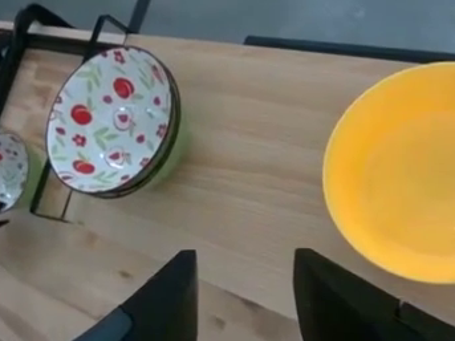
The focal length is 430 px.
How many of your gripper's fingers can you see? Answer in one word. Two
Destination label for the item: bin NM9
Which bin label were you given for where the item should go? The item should go to bin NM9.
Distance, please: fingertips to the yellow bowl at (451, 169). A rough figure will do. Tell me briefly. Something like 0.21 metres.
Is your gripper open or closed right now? It is open.
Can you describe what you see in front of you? I see a light wooden surface with patterned bowls decorated with red fruit and green leaves, near a black wire rack on the left. A plain round container sits on the right, partly cut off by the edge of the view. My two dark gripper fingers are visible at the bottom.
